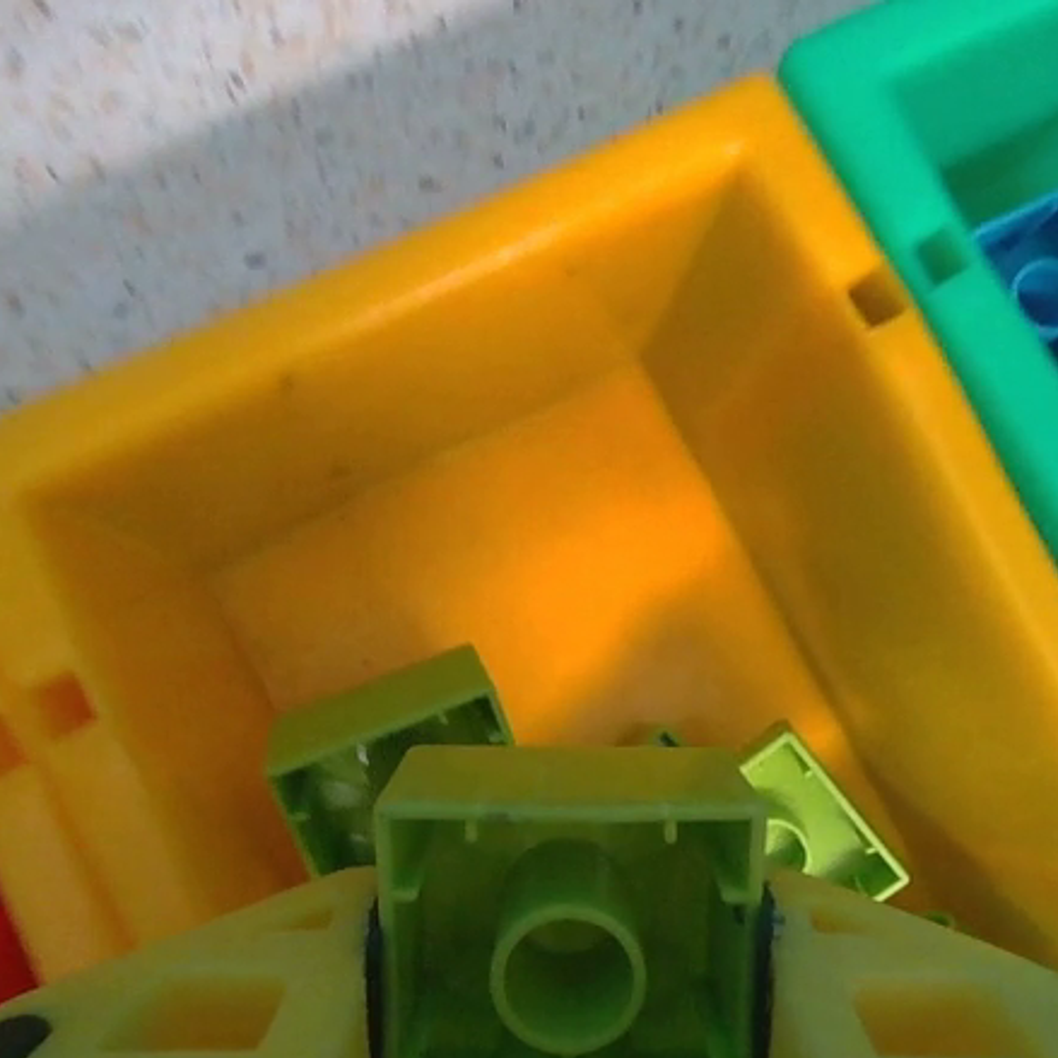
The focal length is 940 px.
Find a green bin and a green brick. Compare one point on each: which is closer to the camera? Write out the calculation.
Green bin: at (943, 268), depth ≈ 12.1 cm
Green brick: at (557, 832), depth ≈ 8.0 cm
Comparison: 8.0 < 12.1
Answer: green brick
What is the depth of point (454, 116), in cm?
20.2
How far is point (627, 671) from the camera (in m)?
0.188
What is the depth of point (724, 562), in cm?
19.2
